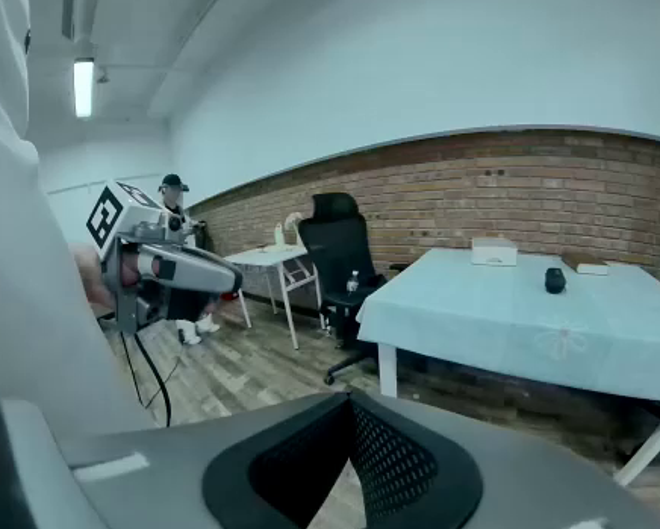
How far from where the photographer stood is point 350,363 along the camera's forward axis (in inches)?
53.16

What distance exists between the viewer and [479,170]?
3.587 feet

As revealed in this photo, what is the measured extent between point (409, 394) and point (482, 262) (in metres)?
0.825

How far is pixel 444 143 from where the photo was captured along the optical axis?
117.5 cm

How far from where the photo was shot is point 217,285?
0.675 feet

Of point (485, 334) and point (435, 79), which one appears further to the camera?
point (435, 79)

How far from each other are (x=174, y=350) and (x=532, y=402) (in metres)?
2.764

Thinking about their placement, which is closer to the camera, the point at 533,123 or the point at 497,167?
the point at 533,123

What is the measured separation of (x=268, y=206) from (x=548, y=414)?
2.730 meters

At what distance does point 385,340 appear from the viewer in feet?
2.386

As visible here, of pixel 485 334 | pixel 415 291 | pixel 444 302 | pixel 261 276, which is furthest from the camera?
pixel 261 276

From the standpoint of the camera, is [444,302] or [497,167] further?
[497,167]

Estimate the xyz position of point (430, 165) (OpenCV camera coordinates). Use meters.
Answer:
(0.598, -0.609, 1.264)

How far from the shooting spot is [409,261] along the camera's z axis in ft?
4.930

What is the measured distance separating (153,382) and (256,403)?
100.7 cm

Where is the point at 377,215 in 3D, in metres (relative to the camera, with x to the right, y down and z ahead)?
(0.333, -0.346, 1.582)

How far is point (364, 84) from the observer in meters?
1.238

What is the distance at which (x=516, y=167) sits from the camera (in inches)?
37.64

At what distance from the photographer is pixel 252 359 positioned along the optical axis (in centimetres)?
163.9

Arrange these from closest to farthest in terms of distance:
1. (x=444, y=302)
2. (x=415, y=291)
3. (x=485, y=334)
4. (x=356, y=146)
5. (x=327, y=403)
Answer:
(x=327, y=403)
(x=485, y=334)
(x=444, y=302)
(x=415, y=291)
(x=356, y=146)

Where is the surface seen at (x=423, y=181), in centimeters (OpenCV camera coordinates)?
(56.8, -52.7, 131.8)

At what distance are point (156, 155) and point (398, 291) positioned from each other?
4453 mm

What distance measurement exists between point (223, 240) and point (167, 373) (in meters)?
2.025
